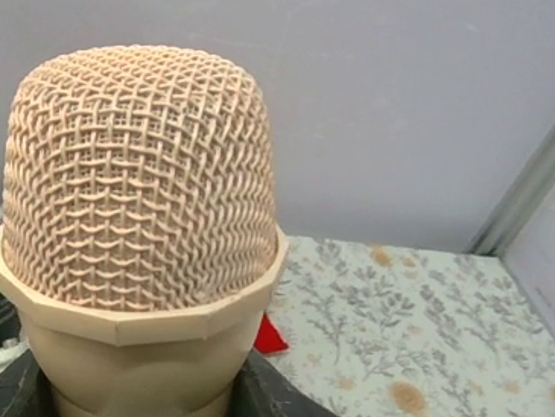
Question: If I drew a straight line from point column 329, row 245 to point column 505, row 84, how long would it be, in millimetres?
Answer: Approximately 273 millimeters.

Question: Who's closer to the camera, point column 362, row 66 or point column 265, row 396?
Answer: Point column 265, row 396.

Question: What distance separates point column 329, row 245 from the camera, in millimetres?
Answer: Approximately 861 millimeters.

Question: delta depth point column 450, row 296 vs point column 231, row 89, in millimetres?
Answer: Approximately 762 millimeters.

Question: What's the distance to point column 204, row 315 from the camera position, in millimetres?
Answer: Approximately 97 millimeters.

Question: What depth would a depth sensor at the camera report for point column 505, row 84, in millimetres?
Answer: Approximately 846 millimeters.

